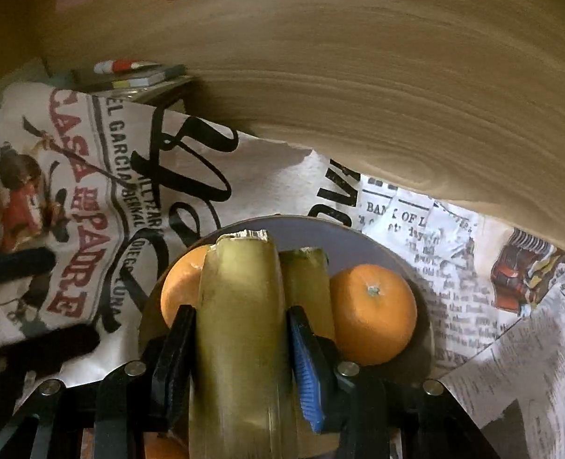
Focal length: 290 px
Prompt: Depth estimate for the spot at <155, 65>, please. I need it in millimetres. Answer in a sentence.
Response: In this image, the depth of the spot at <155, 65> is roughly 241 mm.

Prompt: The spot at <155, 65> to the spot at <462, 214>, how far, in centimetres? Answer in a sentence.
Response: In the real scene, the spot at <155, 65> and the spot at <462, 214> are separated by 33.4 cm, point to point.

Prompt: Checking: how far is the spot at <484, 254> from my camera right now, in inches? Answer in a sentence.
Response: The distance between the lens and the spot at <484, 254> is 9.2 in.

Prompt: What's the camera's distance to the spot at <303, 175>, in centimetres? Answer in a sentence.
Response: The spot at <303, 175> appears at a camera distance of 24.1 cm.

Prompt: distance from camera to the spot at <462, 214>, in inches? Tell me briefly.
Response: The spot at <462, 214> sits 9.3 in from the camera.

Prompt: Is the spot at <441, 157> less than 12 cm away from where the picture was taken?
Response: No

